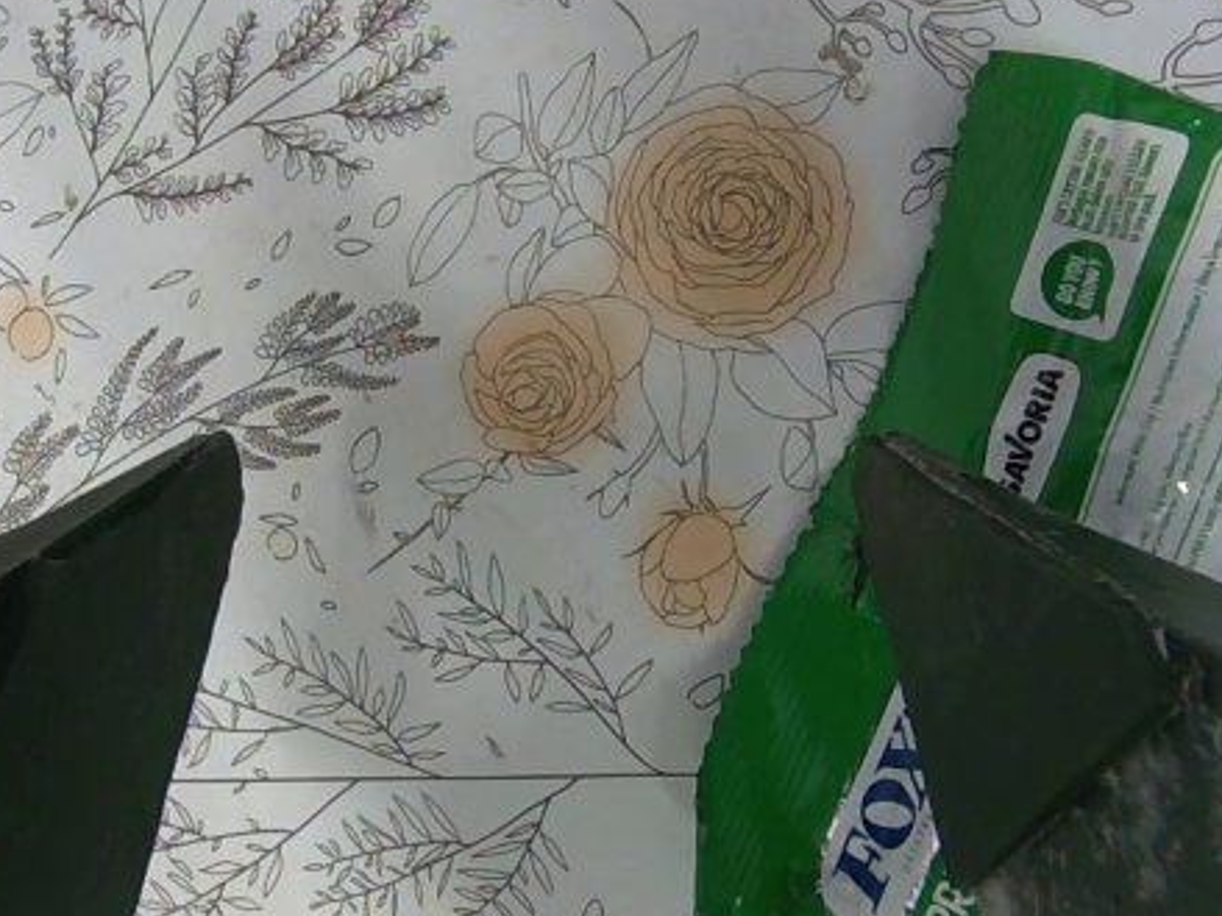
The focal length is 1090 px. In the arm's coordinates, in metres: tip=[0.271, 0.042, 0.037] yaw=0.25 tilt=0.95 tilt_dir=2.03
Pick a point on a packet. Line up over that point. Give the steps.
Packet: at (1164, 335)
Going straight down, the gripper lands at: (606, 449)
Offset right in the image ≈ 0.080 m
Offset up in the image ≈ 0.017 m
Image right, in the arm's axes = (cos(yaw), sin(yaw)) = (cos(0.25), sin(0.25)) = (0.969, 0.247)
Image up, in the arm's axes = (-sin(yaw), cos(yaw)) = (-0.247, 0.969)
Move = offset right · image right + offset up · image up = 0.080 · (0.969, 0.247) + 0.017 · (-0.247, 0.969) = (0.073, 0.036) m
New position = tip + move = (0.271, 0.042) + (0.073, 0.036) = (0.344, 0.078) m
Distance to move = √(0.073² + 0.036²) = 0.081 m
Lined up already (within 0.02 m)? 0.081 ≥ 0.02, so no
